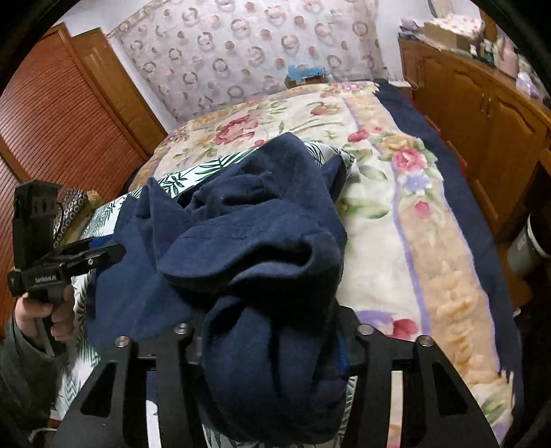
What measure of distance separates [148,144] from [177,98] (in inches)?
29.45

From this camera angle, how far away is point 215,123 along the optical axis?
1134mm

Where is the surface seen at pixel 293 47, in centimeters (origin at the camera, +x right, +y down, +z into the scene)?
(13.5, -152.5, 132.1)

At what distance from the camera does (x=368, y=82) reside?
1.005 m

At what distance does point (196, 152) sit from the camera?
37.37 inches

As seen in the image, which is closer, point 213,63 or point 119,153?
point 119,153

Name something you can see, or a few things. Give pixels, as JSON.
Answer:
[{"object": "pale bin", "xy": [527, 247]}, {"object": "ring-patterned headboard", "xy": [241, 44]}, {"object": "louvred wooden door", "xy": [52, 120]}, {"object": "floral blanket", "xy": [378, 241]}]

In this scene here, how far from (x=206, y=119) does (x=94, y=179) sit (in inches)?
30.51

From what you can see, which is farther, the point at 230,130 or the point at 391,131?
the point at 230,130

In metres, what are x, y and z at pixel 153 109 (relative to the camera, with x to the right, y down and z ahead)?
(-1.264, -1.315, 1.786)

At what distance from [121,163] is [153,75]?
1177mm

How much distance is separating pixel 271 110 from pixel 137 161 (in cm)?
87.8

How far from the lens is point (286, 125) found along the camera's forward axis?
86.1 centimetres

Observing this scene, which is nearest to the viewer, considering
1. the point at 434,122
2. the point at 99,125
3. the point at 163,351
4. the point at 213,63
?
the point at 163,351

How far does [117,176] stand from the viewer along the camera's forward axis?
1.019 m

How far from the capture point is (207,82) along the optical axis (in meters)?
1.613

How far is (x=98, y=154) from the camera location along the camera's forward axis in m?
0.875

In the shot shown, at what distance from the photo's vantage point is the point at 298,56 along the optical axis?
1386 millimetres
